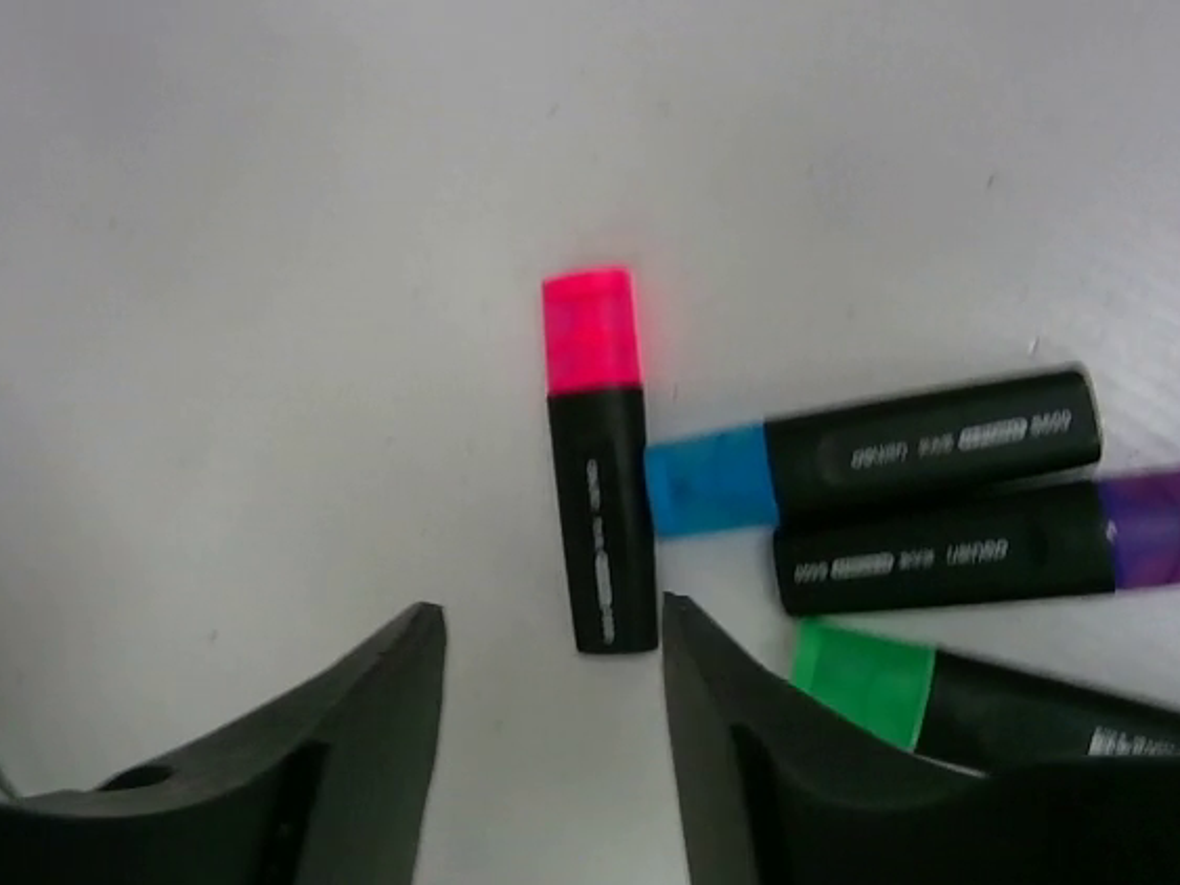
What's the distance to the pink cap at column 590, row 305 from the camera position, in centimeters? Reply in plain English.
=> From the viewpoint of this photo, the pink cap at column 590, row 305 is 22.3 cm away.
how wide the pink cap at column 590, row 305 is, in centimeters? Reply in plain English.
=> The estimated width of the pink cap at column 590, row 305 is 2.5 cm.
